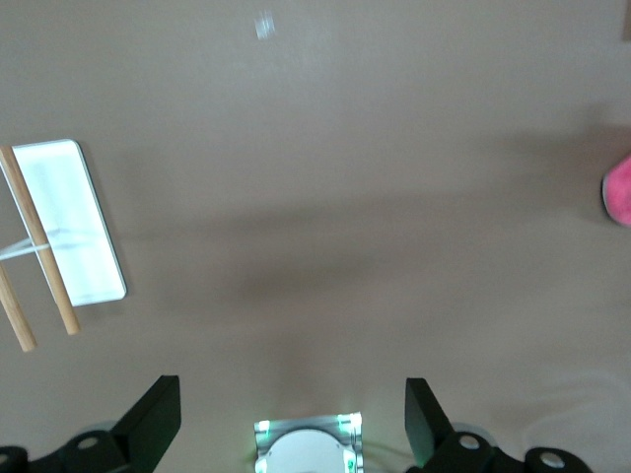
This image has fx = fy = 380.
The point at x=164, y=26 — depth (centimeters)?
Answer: I'd estimate 48.5 cm.
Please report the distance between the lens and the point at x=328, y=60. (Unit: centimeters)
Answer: Roughly 51.3 cm from the viewpoint.
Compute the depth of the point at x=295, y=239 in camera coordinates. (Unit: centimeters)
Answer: The point at x=295, y=239 sits about 58.6 cm away.
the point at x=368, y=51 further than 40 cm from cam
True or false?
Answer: True
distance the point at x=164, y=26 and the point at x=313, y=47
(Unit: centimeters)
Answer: Estimated: 19.3 cm.
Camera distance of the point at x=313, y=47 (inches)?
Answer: It's 19.9 in away.
